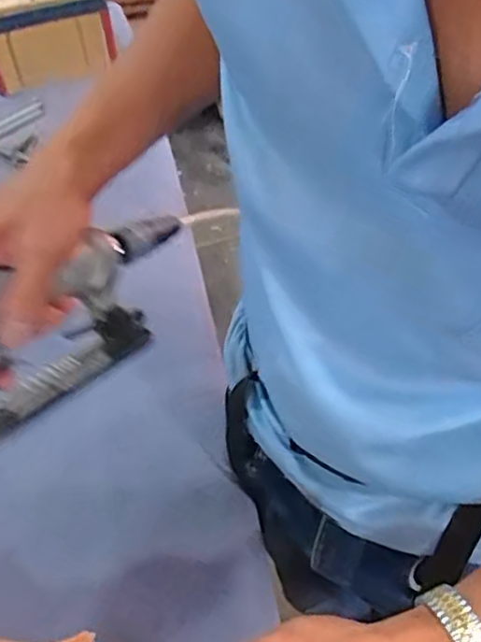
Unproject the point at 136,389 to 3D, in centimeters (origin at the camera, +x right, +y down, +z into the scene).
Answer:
(-11.0, 7.3, 69.3)

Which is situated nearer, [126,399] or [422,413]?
[422,413]

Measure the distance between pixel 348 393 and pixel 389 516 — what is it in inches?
5.87

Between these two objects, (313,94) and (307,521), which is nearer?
(313,94)

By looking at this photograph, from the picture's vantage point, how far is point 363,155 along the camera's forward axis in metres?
0.268

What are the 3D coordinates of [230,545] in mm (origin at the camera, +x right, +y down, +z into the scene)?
(-9, 190, 543)

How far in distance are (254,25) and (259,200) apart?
9.3 cm

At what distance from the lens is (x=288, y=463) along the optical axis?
1.639 ft

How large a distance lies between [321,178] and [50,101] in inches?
34.98

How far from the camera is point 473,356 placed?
29.7cm

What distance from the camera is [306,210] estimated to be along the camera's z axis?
12.46 inches

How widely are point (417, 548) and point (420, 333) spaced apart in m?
0.221

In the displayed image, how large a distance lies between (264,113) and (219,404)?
0.402 meters

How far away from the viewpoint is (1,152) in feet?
3.268

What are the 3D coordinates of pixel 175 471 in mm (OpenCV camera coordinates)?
(-62, 143, 614)

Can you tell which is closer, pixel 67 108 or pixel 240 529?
pixel 240 529

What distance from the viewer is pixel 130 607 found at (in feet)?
1.696

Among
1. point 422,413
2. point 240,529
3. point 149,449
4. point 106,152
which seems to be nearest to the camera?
point 422,413

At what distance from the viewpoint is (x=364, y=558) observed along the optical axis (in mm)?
523

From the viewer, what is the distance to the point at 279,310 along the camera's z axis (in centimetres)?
37.8

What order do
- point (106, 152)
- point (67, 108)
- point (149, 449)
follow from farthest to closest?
point (67, 108) > point (149, 449) > point (106, 152)

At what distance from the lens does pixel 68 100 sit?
1076 mm
